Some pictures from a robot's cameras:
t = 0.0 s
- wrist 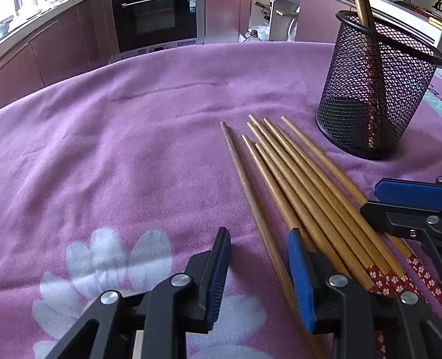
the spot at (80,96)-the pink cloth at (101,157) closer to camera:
The pink cloth at (101,157)
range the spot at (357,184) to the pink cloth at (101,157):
0.187 meters
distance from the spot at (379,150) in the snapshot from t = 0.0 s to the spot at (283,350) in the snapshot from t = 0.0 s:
0.153 meters
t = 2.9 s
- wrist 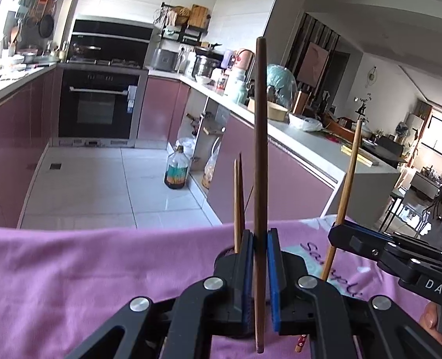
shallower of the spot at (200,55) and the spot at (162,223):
The spot at (162,223)
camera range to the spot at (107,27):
1.870 meters
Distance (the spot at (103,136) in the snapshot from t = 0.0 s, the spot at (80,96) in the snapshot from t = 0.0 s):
0.086 meters
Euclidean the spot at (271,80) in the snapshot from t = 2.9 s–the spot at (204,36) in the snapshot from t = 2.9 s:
1.413 meters
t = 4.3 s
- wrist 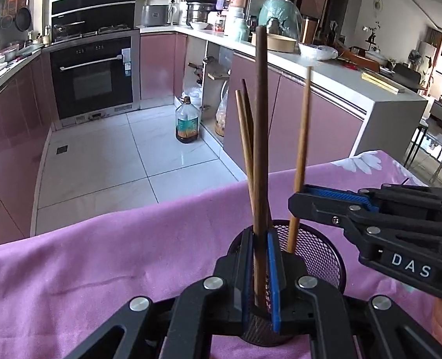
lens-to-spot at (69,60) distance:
1.517 meters
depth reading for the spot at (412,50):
3.771 meters
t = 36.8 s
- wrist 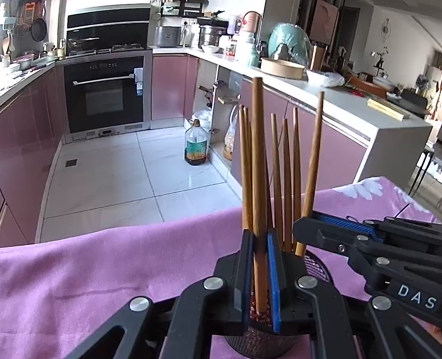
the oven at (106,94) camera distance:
1.904 meters
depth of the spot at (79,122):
1.916 meters
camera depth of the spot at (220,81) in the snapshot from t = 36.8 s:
1.570 meters
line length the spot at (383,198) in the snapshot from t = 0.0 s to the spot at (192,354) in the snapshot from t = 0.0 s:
0.146 meters
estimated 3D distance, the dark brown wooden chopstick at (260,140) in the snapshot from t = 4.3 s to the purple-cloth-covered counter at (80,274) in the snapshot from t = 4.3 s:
0.244 meters
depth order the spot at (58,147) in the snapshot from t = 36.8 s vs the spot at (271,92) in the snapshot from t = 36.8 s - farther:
The spot at (58,147) in the snapshot from t = 36.8 s
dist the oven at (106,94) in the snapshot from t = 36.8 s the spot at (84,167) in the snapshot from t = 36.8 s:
0.690 meters
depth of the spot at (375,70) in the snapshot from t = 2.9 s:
3.835 meters
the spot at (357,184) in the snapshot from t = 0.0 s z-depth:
0.144 meters
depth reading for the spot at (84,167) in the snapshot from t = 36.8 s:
1.687 meters
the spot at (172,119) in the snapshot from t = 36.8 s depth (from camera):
2.336 meters
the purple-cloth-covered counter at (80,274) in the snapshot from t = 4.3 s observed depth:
0.221 meters
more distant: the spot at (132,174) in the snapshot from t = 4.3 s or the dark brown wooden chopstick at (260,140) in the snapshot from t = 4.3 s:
The spot at (132,174) in the snapshot from t = 4.3 s
